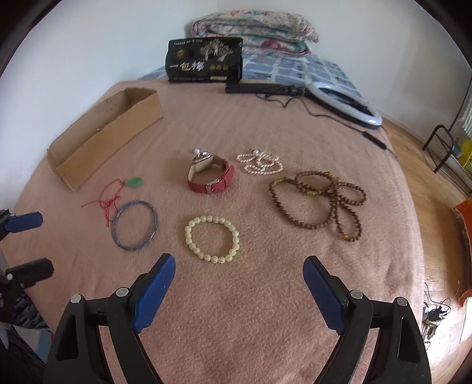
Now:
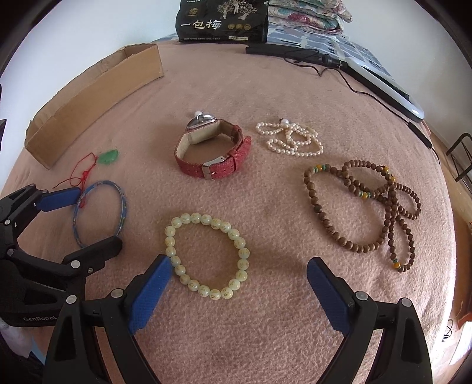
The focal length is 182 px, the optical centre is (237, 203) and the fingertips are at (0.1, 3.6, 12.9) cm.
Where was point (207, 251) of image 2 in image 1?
[213, 234]
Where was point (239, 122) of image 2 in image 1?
[225, 155]
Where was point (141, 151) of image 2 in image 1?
[160, 177]
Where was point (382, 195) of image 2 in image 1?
[328, 191]
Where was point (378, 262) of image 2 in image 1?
[329, 235]
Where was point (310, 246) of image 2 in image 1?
[276, 226]
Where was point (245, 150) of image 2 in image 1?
[231, 174]
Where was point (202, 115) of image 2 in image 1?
[202, 153]
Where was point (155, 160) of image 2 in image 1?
[172, 183]
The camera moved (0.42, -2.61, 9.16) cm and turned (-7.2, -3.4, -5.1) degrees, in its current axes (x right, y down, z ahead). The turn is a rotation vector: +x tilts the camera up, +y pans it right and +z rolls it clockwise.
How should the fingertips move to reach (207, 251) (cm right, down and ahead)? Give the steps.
In image 1: (213, 234)
Lens distortion: small
Corrected for the turn = (213, 234) rotated by (7.2, 3.4, 5.1) degrees = (223, 209)
Parallax in y = 209 - 251 = -42 px
Pixels from centre = 209 - 203 = 6 px
Depth = (focal length · move down - pixels from centre · move ahead) / parallax = (182 · (-2.61) - 6 · 9.16) / (-42) = (-475.02 - 54.96) / (-42) = -529.98 / (-42) = 12.6 cm
Right of the camera = (x - centre x) · depth / focal length = (207 - 237) · 12.6 / 182 = -2.1 cm
Down from the camera = (y - centre y) · depth / focal length = (251 - 203) · 12.6 / 182 = 3.3 cm
Offset = (right, down, depth) - fingertips = (-2.1, 3.3, 12.6) - (0.1, 3.6, 12.9) = (-2.2, -0.3, -0.3) cm
Is that point where the fingertips would close? maybe
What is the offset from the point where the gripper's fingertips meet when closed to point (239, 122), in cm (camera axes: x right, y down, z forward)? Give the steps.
In image 1: (225, 155)
Lens distortion: small
Corrected for the turn = (225, 155) rotated by (7.2, 3.4, 5.1) degrees = (241, 129)
Parallax in y = 129 - 122 = 7 px, too small to triangulate
Depth ≈ 18.0 cm
Right of the camera ≈ 0.2 cm
Down from the camera ≈ -8.7 cm
Offset = (right, down, depth) - fingertips = (0.2, -8.7, 18.0) - (0.1, 3.6, 12.9) = (0.1, -12.3, 5.1) cm
Is that point where the fingertips would close? no
